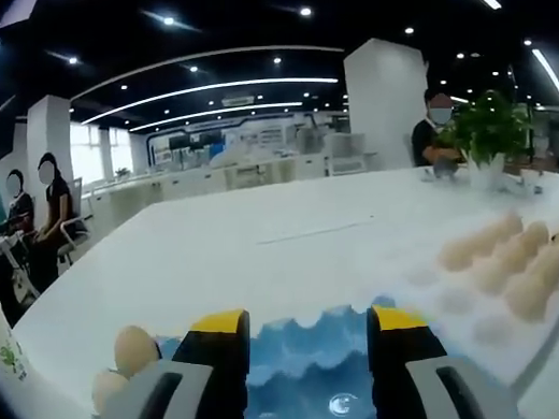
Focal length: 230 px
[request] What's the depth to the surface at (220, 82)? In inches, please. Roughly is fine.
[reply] 168 in
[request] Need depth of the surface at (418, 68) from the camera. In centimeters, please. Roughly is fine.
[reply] 262 cm
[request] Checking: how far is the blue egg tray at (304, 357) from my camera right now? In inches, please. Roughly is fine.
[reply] 5 in
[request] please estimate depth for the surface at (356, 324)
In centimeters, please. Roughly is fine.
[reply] 15 cm
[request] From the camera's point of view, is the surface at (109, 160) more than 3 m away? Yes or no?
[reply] yes
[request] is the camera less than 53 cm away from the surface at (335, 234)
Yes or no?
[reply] yes
